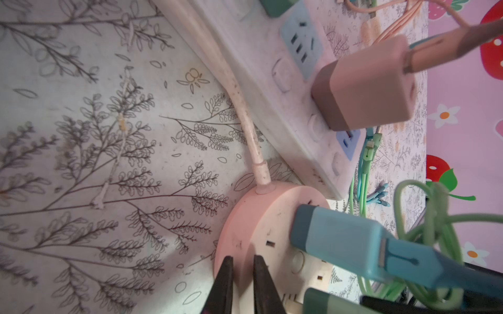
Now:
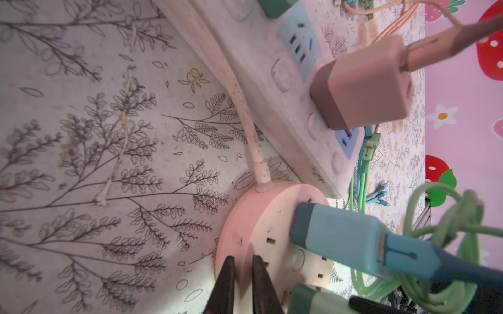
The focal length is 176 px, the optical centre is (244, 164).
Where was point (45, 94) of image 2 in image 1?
[40, 96]
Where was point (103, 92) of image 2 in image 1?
[100, 93]
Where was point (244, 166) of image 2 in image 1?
[243, 167]
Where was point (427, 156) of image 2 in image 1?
[428, 156]
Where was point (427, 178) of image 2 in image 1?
[427, 178]
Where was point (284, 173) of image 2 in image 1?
[284, 174]
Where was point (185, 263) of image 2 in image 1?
[184, 266]
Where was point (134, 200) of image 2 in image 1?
[132, 203]
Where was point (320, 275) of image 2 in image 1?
[319, 277]
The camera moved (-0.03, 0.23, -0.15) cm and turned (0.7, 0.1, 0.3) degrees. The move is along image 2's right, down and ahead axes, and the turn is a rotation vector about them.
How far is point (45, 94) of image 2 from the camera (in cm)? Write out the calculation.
Same point in image 1: (40, 96)
Lens distortion: small
Corrected for the turn = (40, 96) rotated by (-0.7, -0.1, -0.3) degrees = (40, 99)
Parallax in x = 40 - 45 = -5 px, too small to triangulate
Estimated depth ≈ 7.0 cm
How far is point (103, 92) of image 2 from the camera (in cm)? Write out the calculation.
Same point in image 1: (100, 93)
Lens distortion: small
Corrected for the turn = (100, 93) rotated by (-0.7, -0.1, -0.3) degrees = (100, 96)
Parallax in y = 96 - 92 = 4 px, too small to triangulate
Estimated depth ≈ 8.0 cm
